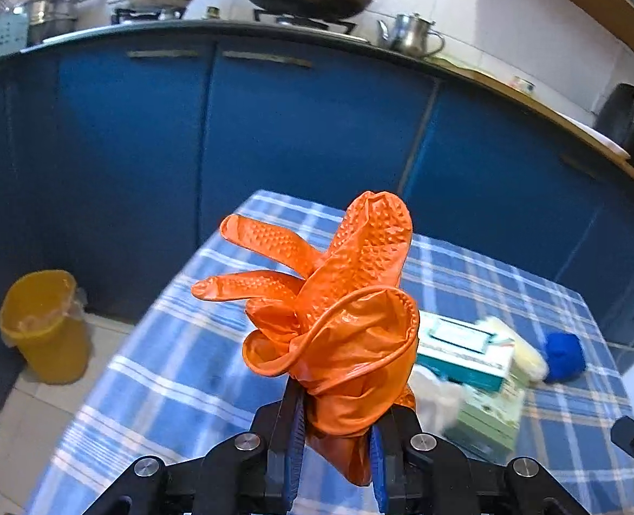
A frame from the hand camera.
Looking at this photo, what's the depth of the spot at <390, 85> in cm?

About 49.9 centimetres

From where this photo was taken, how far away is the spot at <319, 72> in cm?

About 49.5 centimetres

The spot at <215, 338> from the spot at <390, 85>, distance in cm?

About 47.8 centimetres

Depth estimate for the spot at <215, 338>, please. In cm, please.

About 24.4 centimetres

